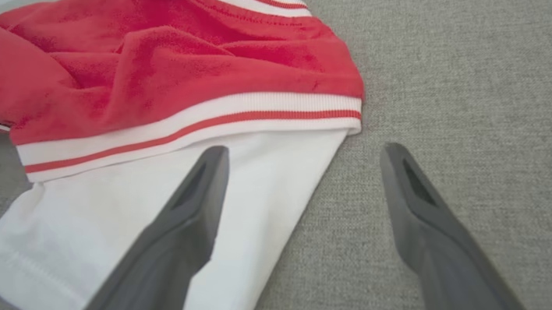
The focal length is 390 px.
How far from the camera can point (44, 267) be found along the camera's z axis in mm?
153

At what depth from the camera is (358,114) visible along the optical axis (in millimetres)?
148

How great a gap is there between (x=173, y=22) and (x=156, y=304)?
7.15 inches

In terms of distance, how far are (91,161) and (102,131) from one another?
0.048ft

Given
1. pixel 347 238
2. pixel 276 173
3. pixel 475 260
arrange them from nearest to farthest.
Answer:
pixel 475 260
pixel 347 238
pixel 276 173

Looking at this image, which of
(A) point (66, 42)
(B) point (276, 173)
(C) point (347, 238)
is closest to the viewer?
(C) point (347, 238)

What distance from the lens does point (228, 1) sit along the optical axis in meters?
0.197

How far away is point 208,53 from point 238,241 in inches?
3.56

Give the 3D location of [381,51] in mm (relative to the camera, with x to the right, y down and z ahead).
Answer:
(50, -50, 173)

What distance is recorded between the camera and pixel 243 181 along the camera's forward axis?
0.489 feet

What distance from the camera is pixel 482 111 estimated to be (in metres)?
0.135

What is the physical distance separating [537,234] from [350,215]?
0.191ft

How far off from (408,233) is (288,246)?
56 millimetres

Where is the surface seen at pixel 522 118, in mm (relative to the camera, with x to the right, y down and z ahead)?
(91, -13, 127)

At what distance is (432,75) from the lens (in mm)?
154

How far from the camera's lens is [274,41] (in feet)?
0.595

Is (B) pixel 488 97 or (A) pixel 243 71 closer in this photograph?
(B) pixel 488 97

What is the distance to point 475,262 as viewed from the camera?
0.068 meters

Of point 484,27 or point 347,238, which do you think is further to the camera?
point 484,27

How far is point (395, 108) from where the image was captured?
150 millimetres

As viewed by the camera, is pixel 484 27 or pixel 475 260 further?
pixel 484 27

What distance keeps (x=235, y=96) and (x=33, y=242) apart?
0.099 meters

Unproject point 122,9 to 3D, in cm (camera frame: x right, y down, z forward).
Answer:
(-8.7, -8.3, 22.1)
